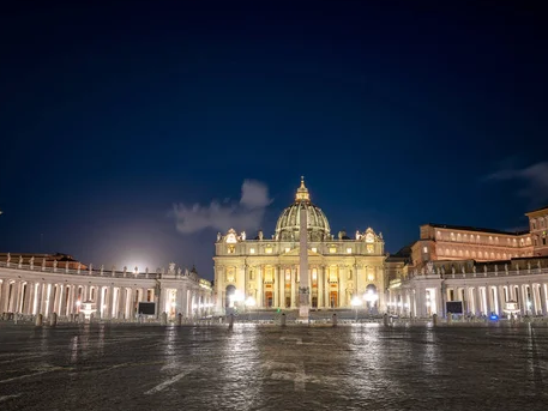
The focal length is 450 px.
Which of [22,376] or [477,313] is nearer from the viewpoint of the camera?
[22,376]

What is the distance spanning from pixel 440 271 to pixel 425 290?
5.34 m

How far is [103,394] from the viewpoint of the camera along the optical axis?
7.05m

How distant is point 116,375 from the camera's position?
30.0 feet

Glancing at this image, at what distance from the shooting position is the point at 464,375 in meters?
8.74

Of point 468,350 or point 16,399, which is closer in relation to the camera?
point 16,399

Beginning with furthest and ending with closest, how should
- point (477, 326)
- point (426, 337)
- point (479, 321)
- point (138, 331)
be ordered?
point (479, 321)
point (477, 326)
point (138, 331)
point (426, 337)

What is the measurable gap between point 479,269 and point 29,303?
7016 cm

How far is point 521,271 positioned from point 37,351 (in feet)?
228

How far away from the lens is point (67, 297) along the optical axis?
75327 mm

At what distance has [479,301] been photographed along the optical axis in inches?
2832

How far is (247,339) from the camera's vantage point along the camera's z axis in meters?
21.4

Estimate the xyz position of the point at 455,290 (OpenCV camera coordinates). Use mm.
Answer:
(31024, 14589, 75119)

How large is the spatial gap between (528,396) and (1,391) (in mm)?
8144

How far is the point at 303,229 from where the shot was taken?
62329 mm

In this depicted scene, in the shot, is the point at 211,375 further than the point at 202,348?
No

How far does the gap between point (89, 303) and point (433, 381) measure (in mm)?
41522

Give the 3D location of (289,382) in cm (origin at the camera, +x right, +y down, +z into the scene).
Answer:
(29, 322, 807)

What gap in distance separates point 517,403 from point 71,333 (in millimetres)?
23924

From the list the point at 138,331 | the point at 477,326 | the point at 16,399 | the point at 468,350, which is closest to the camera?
the point at 16,399

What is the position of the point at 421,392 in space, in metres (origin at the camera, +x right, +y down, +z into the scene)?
(2.35, 2.98, 6.98)

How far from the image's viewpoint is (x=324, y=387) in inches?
296

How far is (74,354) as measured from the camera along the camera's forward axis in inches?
533
